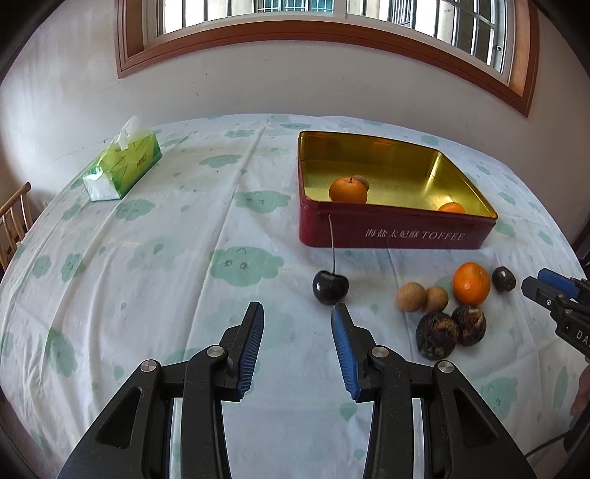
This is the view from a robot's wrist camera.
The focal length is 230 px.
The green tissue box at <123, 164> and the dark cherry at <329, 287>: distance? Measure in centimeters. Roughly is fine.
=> 35 centimetres.
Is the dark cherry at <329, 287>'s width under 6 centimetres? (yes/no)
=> Yes.
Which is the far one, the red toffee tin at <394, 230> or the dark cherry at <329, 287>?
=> The red toffee tin.
